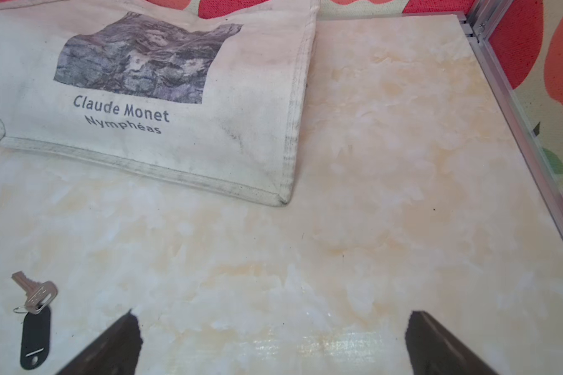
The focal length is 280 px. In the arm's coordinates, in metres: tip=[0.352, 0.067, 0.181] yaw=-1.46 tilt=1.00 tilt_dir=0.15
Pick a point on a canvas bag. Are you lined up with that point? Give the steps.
Canvas bag: at (150, 102)
Where the gripper would land if it went straight down: (282, 337)
Error right in the image ≈ -0.121 m
Error up in the image ≈ 0.185 m
Image right, in the arm's axes = (cos(yaw), sin(yaw)) = (cos(-1.46), sin(-1.46)) = (0.111, -0.994)
Image up, in the arm's axes = (-sin(yaw), cos(yaw)) = (0.994, 0.111)
Move = error right · image right + error up · image up = -0.121 · (0.111, -0.994) + 0.185 · (0.994, 0.111) = (0.170, 0.141) m
Goal = tip + move = (0.352, 0.067) + (0.170, 0.141) = (0.522, 0.208) m
Length of the move = √(0.170² + 0.141²) = 0.221 m
Lined up (within 0.02 m)? 0.221 ≥ 0.02, so no
